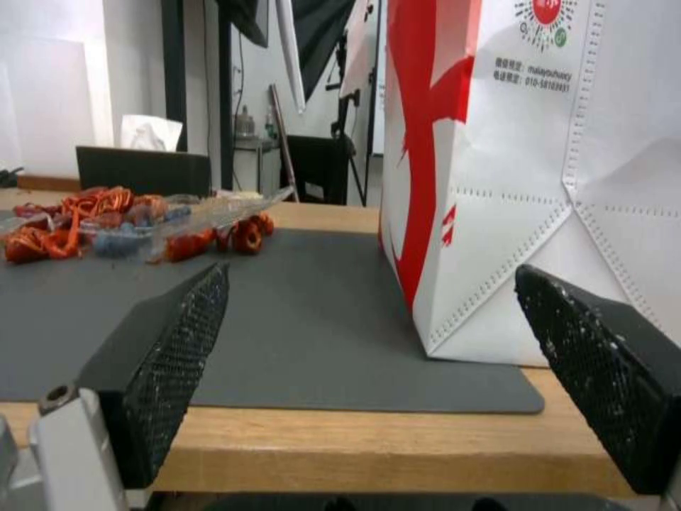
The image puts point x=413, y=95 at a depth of 301 millimetres.
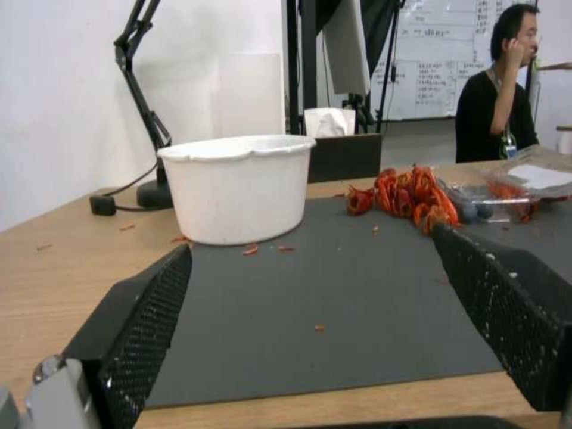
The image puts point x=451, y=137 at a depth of 2759 millimetres.
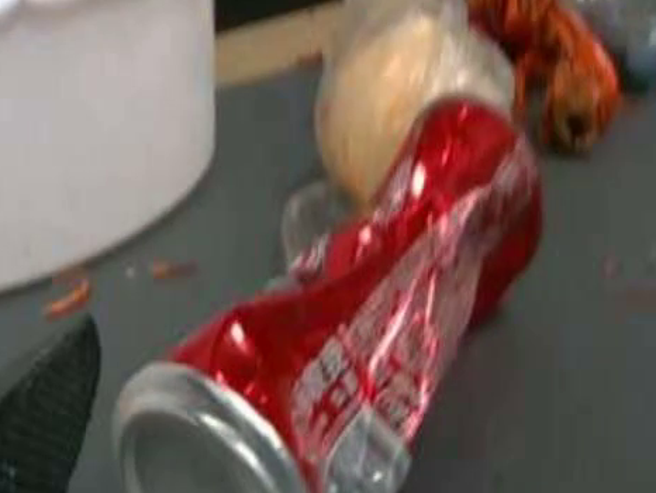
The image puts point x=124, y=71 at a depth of 279 millimetres.
